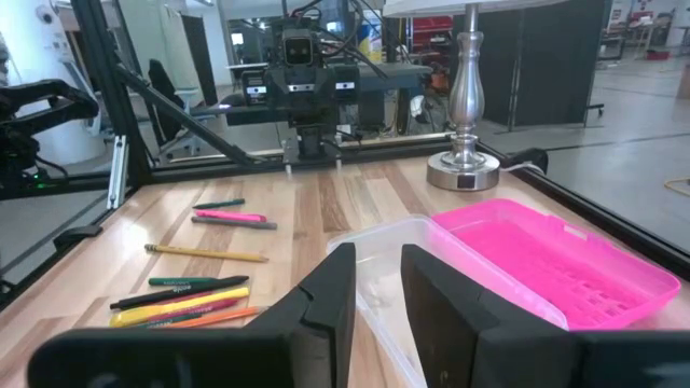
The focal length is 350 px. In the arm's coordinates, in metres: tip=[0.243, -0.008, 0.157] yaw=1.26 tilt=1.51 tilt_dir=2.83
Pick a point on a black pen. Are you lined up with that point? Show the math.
Black pen: at (188, 290)
Spot straight below the gripper: below the picture
Error right in the picture ≈ -0.192 m
Error up in the picture ≈ 0.218 m
Picture right, in the arm's axes = (cos(yaw), sin(yaw)) = (cos(1.26), sin(1.26)) = (0.306, 0.952)
Picture up, in the arm's axes = (-sin(yaw), cos(yaw)) = (-0.952, 0.306)
Move = error right * picture right + error up * picture up = -0.192 * (0.306, 0.952) + 0.218 * (-0.952, 0.306) = (-0.266, -0.116) m
Target = tip + move = (0.243, -0.008) + (-0.266, -0.116) = (-0.023, -0.124) m
Length of the move = sqrt((-0.266)^2 + (-0.116)^2) = 0.290 m
Lined up (within 0.02 m)? 0.290 >= 0.02, so no
